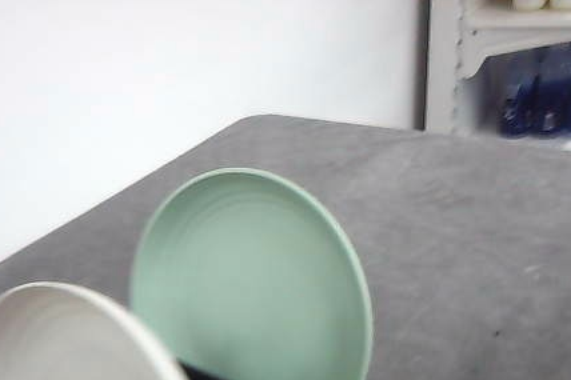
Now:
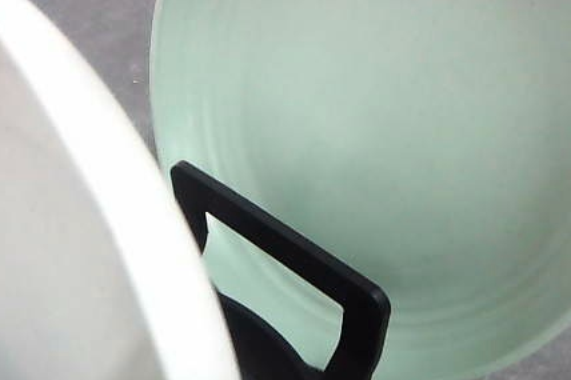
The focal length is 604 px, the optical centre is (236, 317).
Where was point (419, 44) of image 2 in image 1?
[269, 279]
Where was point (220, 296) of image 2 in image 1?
out of view
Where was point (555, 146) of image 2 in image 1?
[337, 320]
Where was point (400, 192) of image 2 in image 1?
[275, 351]
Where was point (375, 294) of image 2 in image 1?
out of view
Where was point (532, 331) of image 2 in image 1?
out of view
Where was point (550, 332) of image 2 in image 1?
out of view
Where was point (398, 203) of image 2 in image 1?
[275, 357]
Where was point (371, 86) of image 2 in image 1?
[251, 299]
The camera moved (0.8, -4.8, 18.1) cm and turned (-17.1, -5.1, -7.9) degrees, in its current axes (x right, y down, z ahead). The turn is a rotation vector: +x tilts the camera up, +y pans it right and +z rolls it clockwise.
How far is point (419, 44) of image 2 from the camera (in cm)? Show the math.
Same point in image 1: (269, 279)
Lens distortion: small
With the camera's turn undone = (269, 279) rotated by (17.1, 5.1, 7.9) degrees = (346, 97)
Parallax in x = 346 − 419 = -73 px
Pixels from centre = 346 − 236 = 110 px
Depth = (focal length × move right − pixels from centre × move ahead) / parallax = (604 × 0.8 − 110 × 18.1) / (-73) = (483.2 − 1991) / (-73) = -1507.8 / (-73) = 20.7 cm
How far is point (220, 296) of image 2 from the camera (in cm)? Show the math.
Same point in image 1: out of view, so can't triangulate
Estimated depth ≈ 27.3 cm
